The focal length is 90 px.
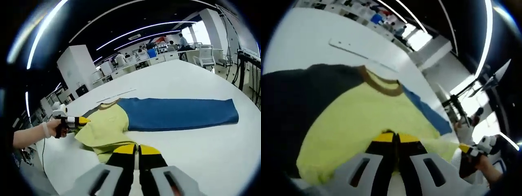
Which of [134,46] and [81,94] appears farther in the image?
[134,46]

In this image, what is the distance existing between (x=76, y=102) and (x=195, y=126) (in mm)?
1208

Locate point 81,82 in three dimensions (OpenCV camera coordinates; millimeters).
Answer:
(-1791, -725, 2341)

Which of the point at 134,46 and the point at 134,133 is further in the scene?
the point at 134,46

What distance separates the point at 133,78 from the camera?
27.07 inches

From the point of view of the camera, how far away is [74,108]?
72.1 cm

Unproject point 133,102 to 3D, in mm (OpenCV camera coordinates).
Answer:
(-11, -5, 326)

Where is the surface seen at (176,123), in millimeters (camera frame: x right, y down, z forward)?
(92, 43, 177)

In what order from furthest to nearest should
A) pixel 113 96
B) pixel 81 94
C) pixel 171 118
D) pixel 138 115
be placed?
pixel 81 94 → pixel 113 96 → pixel 138 115 → pixel 171 118

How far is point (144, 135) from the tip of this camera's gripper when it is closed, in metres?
0.062

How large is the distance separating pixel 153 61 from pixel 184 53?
1021mm

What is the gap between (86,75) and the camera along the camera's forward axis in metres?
2.421

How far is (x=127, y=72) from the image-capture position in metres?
2.516

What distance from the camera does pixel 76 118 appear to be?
27.0 cm

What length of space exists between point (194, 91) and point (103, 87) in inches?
34.12

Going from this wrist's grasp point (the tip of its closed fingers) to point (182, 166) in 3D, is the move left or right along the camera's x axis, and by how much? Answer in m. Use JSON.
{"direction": "right", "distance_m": 0.064}

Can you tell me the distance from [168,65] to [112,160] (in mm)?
786

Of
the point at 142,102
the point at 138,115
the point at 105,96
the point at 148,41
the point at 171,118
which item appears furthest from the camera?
the point at 148,41

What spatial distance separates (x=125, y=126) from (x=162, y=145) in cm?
11.7

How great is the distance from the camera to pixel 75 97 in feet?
8.678

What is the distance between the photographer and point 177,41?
13.780 ft

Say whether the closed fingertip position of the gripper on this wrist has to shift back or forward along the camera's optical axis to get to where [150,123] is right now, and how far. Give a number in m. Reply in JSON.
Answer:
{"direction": "forward", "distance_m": 0.082}

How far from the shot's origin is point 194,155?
0.101 meters

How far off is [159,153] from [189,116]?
14.0cm

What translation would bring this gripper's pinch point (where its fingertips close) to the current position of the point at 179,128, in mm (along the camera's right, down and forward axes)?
(82, -4, 36)

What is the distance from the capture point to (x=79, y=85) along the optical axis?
2382 millimetres
